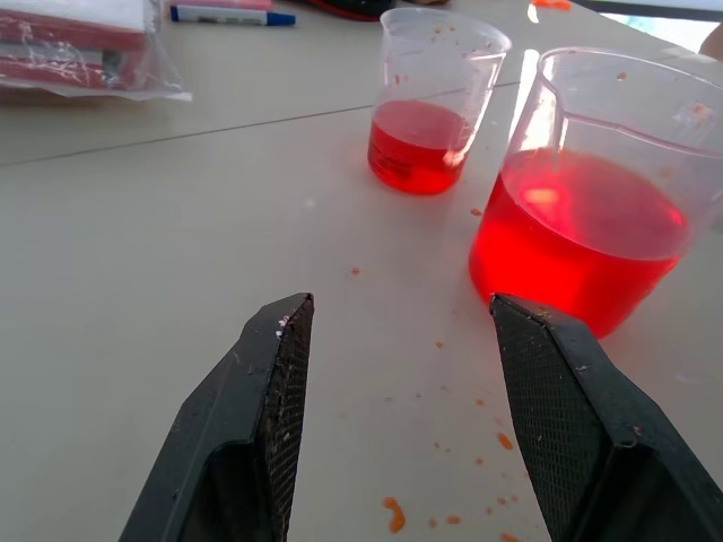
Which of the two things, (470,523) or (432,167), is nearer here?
(470,523)

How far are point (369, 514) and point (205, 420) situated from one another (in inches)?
4.32

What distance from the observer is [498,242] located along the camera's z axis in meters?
0.207

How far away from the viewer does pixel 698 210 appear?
0.166 meters

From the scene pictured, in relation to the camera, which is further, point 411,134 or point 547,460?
point 411,134

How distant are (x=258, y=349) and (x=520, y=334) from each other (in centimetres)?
5.0

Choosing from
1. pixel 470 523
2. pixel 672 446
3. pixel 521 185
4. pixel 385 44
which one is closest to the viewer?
pixel 672 446

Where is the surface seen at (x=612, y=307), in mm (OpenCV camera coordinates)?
(112, 16, 198)

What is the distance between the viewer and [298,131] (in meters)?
0.326

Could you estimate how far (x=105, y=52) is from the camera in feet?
0.943

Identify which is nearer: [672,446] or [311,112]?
[672,446]

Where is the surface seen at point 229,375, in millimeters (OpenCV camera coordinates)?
(-20, 16, 68)

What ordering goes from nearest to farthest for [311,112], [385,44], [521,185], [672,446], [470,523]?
[672,446] → [470,523] → [521,185] → [385,44] → [311,112]

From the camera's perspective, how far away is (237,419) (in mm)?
61

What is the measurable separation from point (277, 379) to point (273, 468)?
1.3cm

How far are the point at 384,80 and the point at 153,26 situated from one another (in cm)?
16.9

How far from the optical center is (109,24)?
281mm

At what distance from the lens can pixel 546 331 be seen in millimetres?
76

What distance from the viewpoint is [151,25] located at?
0.300m

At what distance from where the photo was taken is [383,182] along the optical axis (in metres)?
0.295

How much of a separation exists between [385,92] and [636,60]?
0.420 ft

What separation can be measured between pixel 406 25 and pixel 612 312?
0.199 m

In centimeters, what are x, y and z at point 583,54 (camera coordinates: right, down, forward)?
(9.8, -9.6, 19.5)
